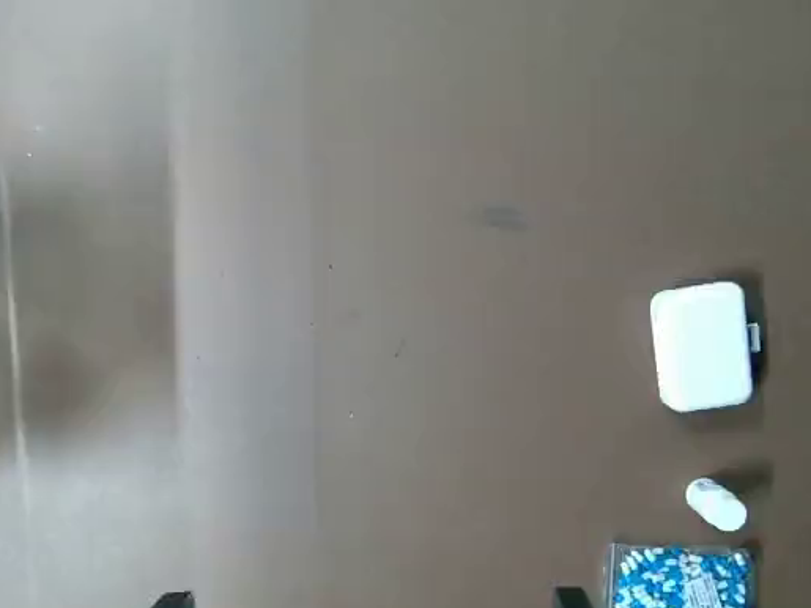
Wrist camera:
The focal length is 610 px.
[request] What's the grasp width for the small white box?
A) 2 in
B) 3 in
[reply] B)
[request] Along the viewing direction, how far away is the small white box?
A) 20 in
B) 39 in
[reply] A)
